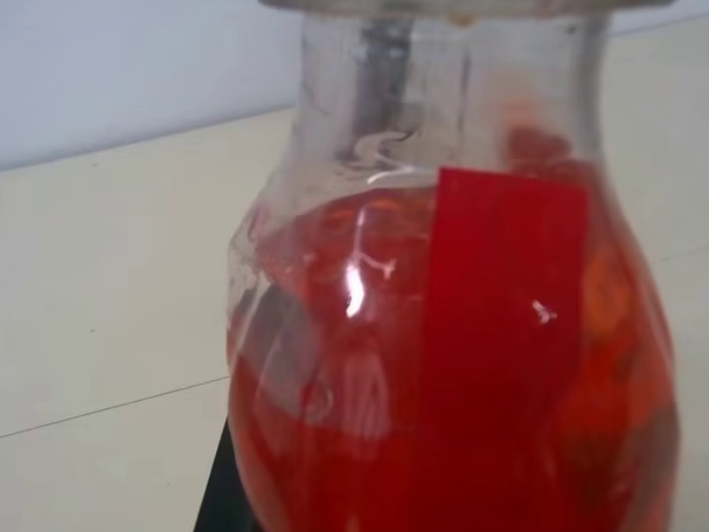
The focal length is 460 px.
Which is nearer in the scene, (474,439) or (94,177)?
(474,439)

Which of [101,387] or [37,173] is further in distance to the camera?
[37,173]

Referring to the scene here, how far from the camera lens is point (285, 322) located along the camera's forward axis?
0.136 m

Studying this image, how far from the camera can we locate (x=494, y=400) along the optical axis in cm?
11.2

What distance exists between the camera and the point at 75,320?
0.825 ft

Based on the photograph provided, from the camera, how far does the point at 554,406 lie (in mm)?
112

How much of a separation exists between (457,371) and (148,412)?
0.149 metres

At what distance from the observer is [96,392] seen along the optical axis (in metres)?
0.211

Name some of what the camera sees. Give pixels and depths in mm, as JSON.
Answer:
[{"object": "bottle", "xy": [446, 378], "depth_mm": 117}]

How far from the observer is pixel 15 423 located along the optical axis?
0.663 ft

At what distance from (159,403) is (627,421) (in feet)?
0.596

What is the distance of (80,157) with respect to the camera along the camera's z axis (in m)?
0.418

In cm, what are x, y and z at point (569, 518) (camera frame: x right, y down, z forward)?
(3.2, 3.7, 6.6)

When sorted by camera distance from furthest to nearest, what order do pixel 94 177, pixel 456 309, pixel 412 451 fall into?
pixel 94 177, pixel 456 309, pixel 412 451

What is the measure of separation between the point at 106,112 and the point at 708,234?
1.444 ft

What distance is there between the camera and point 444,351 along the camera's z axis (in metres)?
0.123

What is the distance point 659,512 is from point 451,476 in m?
0.120

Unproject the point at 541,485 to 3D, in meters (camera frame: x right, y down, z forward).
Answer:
(0.030, 0.035, 0.071)
